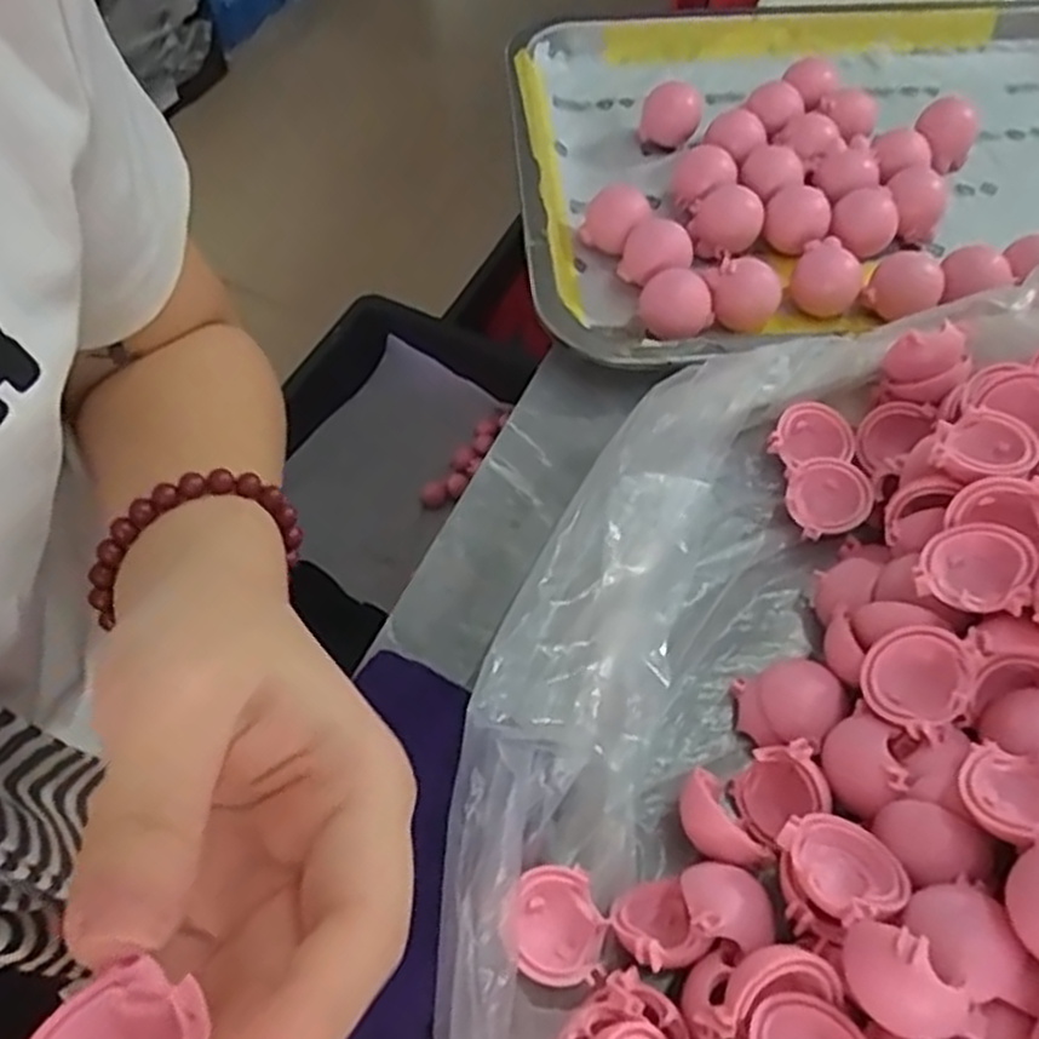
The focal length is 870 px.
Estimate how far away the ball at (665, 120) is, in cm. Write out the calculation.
Endpoints: (669, 81), (669, 150)
Physical size ≈ 3.5 cm
Size in pixels = 150 - 81 = 69 px
Depth = focal length * physical size / size in pixels = 870 * 3.5 / 69 = 44.1 cm
